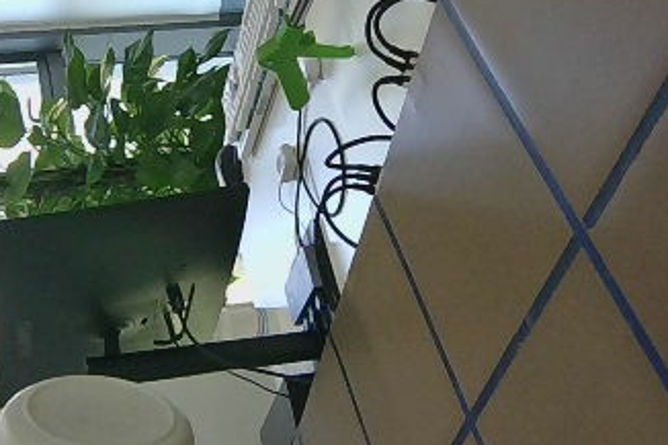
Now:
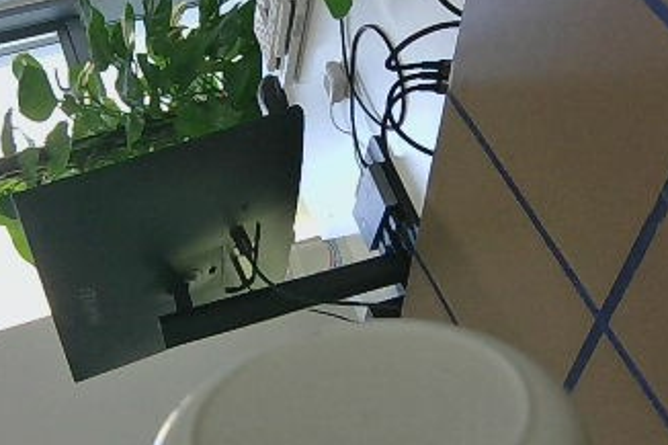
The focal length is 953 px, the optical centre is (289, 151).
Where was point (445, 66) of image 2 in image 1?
[376, 172]
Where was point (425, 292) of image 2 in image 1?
[332, 372]
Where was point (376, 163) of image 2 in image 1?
[310, 245]
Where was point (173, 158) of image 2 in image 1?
[125, 214]
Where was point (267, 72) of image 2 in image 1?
[228, 142]
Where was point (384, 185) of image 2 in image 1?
[314, 267]
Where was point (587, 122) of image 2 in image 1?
[478, 245]
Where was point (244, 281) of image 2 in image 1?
[172, 337]
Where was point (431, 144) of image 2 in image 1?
[356, 238]
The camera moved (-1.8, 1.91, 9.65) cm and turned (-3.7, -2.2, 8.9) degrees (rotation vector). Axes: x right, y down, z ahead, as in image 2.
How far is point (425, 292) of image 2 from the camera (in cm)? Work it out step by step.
Match in image 1: (332, 372)
Lens distortion: small
Without the rotation = (332, 372) rotated by (3.7, 2.2, -8.9) degrees = (397, 297)
Shift in x = 397 - 425 = -28 px
Pixels from centre = 397 - 289 = 108 px
Depth = (focal length · move right - pixels from centre · move ahead) / shift = (953 · (-1.8) - 108 · 9.65) / (-28) = (-1715.4 - 1042.2) / (-28) = -2757.6 / (-28) = 98.5 cm
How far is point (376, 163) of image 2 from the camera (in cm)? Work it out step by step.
Match in image 1: (310, 245)
Lens distortion: small
Without the rotation = (310, 245) rotated by (3.7, 2.2, -8.9) degrees = (356, 176)
Shift in x = 356 - 376 = -20 px
Pixels from centre = 356 - 289 = 67 px
Depth = (focal length · move right - pixels from centre · move ahead) / shift = (953 · (-1.8) - 67 · 9.65) / (-20) = (-1715.4 - 646.55) / (-20) = -2361.95 / (-20) = 118.1 cm
